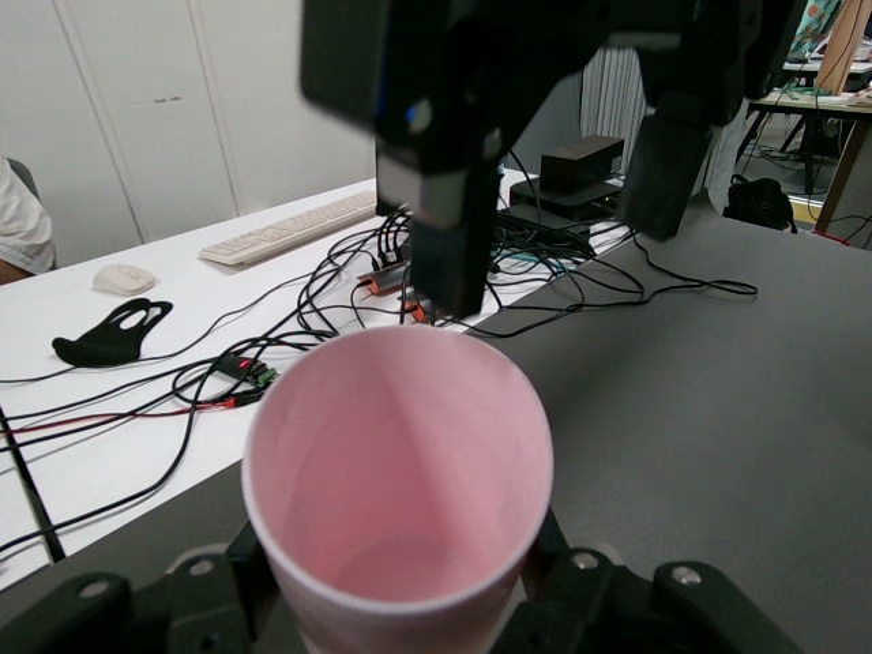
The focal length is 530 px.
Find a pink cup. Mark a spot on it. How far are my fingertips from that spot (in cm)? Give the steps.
Where the fingertips would meet: pixel (407, 532), depth ≈ 16.4 cm
Pink cup: pixel (398, 463), depth ≈ 16.3 cm
Forward = object depth - fingertip depth = 16.3 - 16.4 = -0.1 cm
Right of the fingertips ≈ -0.3 cm
Down from the fingertips ≈ -2.2 cm
Total distance = √(forward² + right² + down²) = √((-0.1)² + (-0.3)² + (-2.2)²) = 2.2 cm
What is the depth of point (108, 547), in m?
0.459
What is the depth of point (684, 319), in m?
0.745
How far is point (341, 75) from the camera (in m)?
0.135
